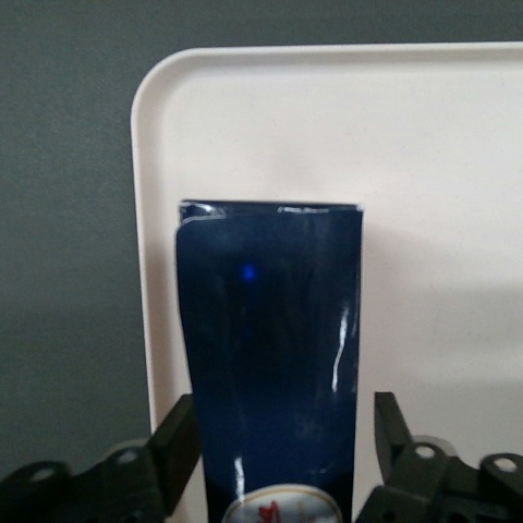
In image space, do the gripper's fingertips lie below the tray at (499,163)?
Yes.

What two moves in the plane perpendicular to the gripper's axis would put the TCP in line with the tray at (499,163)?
Move 98 mm right and 94 mm up.

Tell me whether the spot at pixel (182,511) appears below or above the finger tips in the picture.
In the picture, the spot at pixel (182,511) is below the finger tips.

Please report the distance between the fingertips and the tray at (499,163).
I estimate 144 mm.

